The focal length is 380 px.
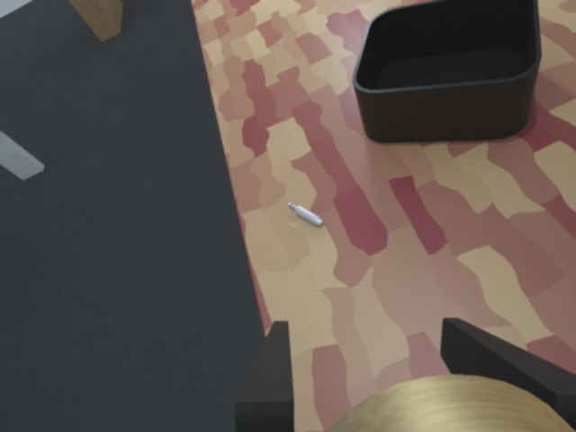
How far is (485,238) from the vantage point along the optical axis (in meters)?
0.29

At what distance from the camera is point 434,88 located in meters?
0.31

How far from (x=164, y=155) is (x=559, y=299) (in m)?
1.59

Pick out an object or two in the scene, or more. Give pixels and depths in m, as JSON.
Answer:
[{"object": "plug", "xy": [307, 215], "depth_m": 0.354}, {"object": "bin", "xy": [445, 58], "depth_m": 0.418}]

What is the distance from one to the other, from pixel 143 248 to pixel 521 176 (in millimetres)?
1276

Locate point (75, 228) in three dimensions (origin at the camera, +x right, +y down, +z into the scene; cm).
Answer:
(-88.0, 5.0, 156.1)

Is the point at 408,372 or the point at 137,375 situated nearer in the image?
the point at 408,372

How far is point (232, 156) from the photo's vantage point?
0.45m

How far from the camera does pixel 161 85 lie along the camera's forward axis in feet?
6.54

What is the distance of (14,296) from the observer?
57.11 inches

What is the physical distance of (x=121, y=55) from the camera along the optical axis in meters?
2.38

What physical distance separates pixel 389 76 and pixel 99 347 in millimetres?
1179

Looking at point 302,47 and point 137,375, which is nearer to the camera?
point 302,47

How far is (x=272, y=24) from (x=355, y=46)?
175mm

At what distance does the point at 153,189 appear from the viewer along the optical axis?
152.9cm

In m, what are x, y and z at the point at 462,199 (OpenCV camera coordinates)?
(0.147, -0.014, 0.320)

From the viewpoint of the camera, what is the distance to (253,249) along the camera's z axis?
36.4 centimetres

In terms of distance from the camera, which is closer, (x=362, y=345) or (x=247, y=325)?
(x=362, y=345)
